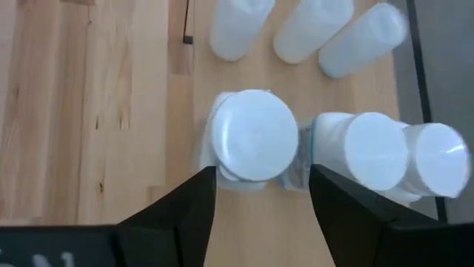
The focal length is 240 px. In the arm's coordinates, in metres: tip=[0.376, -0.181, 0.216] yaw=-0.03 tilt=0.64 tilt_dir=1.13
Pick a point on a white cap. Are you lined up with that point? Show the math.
White cap: pixel (438, 173)
Where the gripper would land if lowered vertically: (262, 176)
Error right in the image ≈ 0.097 m
Error up in the image ≈ 0.004 m
Image right, in the arm's axes = (cos(yaw), sin(yaw)) = (cos(-0.03), sin(-0.03)) = (1.000, -0.030)
Image up, in the arm's axes = (-sin(yaw), cos(yaw)) = (0.030, 1.000)
Move = error right * image right + error up * image up = 0.097 * (1.000, -0.030) + 0.004 * (0.030, 1.000) = (0.097, 0.001) m
New position = tip + move = (0.376, -0.181) + (0.097, 0.001) = (0.473, -0.180) m
Length of the move = sqrt(0.097^2 + 0.001^2) = 0.097 m
Lined up (within 0.02 m)? 0.097 >= 0.02, so no
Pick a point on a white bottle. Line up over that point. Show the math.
White bottle: pixel (320, 17)
Where the gripper would land if lowered vertically: (262, 176)
Error right in the image ≈ 0.047 m
Error up in the image ≈ 0.104 m
Image right, in the arm's axes = (cos(yaw), sin(yaw)) = (cos(-0.03), sin(-0.03)) = (1.000, -0.030)
Image up, in the arm's axes = (-sin(yaw), cos(yaw)) = (0.030, 1.000)
Move = error right * image right + error up * image up = 0.047 * (1.000, -0.030) + 0.104 * (0.030, 1.000) = (0.050, 0.103) m
New position = tip + move = (0.376, -0.181) + (0.050, 0.103) = (0.426, -0.078) m
Length of the move = sqrt(0.050^2 + 0.103^2) = 0.114 m
Lined up to begin with (within 0.02 m)? 0.114 >= 0.02, so no
